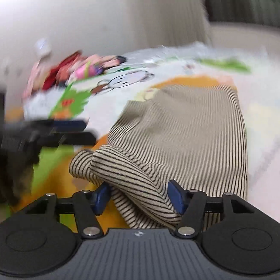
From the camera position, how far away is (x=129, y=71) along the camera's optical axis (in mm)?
707

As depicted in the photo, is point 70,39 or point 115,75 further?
point 70,39

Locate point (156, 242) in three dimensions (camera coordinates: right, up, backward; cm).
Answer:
(0.6, -3.7, -4.9)

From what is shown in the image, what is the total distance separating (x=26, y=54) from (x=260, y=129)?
1686 millimetres

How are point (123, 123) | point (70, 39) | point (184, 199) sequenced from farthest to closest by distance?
point (70, 39), point (123, 123), point (184, 199)

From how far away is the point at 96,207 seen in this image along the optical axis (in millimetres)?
87

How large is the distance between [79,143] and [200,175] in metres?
0.130

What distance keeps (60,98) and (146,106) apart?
1.481 ft

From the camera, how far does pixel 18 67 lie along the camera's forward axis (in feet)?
3.406

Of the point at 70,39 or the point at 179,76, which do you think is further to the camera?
the point at 70,39

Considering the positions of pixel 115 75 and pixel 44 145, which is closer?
pixel 44 145

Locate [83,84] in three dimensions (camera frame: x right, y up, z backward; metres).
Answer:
(-0.242, 0.239, -0.630)

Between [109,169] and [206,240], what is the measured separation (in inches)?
3.32

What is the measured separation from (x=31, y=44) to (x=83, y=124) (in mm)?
1489

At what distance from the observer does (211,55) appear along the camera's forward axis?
778 mm

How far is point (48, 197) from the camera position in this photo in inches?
3.02

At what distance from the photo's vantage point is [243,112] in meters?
0.275

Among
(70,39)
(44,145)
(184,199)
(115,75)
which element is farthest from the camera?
(70,39)

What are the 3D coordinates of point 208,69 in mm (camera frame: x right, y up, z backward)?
(266, 275, -540)

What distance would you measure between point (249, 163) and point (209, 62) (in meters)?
0.627

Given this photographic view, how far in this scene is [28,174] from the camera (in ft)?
0.567

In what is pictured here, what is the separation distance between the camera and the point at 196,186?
0.152 m

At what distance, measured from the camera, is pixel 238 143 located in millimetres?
175
